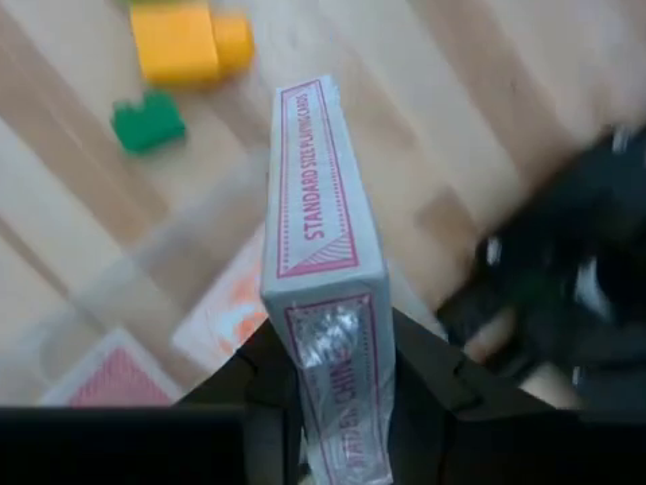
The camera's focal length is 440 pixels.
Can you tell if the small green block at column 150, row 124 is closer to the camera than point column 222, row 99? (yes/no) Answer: Yes
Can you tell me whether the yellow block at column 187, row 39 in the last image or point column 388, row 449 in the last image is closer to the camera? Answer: point column 388, row 449 in the last image
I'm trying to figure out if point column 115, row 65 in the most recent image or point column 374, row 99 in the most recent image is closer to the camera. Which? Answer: point column 115, row 65 in the most recent image
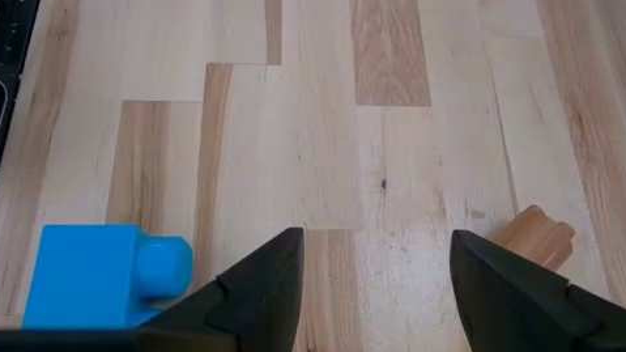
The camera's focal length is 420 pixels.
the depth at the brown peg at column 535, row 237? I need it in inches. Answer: 8
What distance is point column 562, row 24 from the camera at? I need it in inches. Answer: 11
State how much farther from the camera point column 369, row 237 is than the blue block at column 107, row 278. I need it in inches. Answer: 2
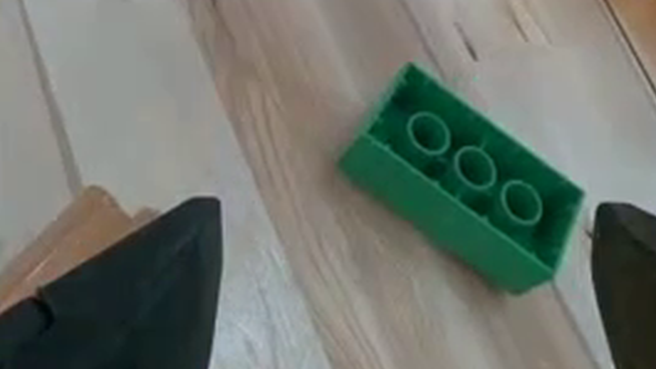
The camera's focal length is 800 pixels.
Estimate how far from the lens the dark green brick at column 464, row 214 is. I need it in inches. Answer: 8
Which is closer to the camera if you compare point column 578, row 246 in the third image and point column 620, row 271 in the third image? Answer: point column 620, row 271 in the third image
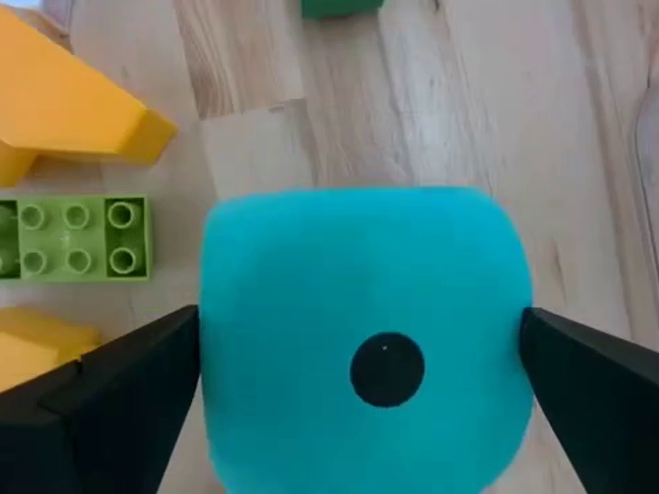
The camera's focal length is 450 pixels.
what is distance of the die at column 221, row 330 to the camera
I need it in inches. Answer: 4
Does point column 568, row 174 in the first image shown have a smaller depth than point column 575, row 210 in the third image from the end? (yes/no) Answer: No
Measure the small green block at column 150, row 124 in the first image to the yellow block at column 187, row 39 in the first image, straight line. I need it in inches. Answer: 2
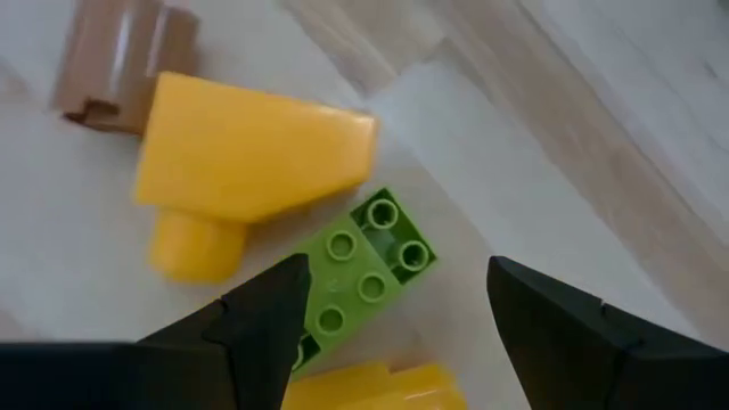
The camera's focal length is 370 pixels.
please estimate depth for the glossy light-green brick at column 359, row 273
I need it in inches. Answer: 4
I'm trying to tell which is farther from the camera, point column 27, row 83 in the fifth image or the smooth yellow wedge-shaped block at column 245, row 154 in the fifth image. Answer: point column 27, row 83 in the fifth image
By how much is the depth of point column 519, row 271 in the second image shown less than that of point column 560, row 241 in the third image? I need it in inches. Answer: 6
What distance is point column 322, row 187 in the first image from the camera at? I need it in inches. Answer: 3
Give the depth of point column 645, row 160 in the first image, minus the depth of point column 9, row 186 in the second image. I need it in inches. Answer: 3
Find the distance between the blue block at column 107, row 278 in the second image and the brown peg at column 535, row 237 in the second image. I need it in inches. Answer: 8
